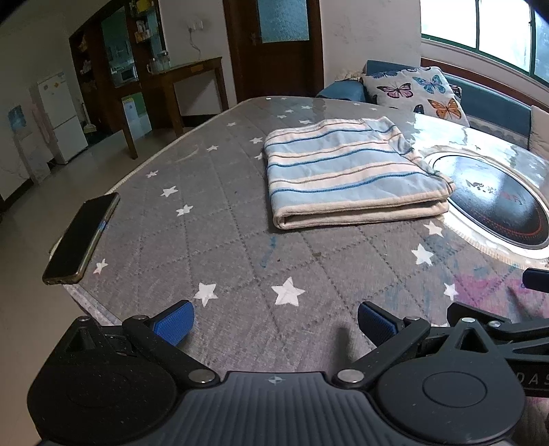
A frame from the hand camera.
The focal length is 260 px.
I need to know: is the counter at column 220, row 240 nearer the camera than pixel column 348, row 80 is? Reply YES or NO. YES
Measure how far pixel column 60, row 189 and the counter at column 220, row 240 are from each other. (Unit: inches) 123.2 inches
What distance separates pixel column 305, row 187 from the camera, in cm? 27.0 centimeters
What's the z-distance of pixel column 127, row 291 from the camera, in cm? 20.8 centimeters
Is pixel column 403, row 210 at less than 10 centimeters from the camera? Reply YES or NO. NO
